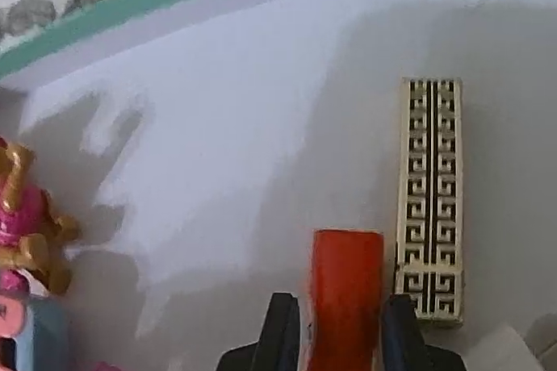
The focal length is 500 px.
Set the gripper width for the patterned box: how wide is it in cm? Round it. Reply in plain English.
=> The physical width of the patterned box comes out to 2 cm.
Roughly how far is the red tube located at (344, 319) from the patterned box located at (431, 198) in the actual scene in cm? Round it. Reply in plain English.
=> Between the red tube and the patterned box, the distance is 5 cm.
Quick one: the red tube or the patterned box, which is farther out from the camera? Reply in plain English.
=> As for the patterned box and the red tube, the farther away is the patterned box.
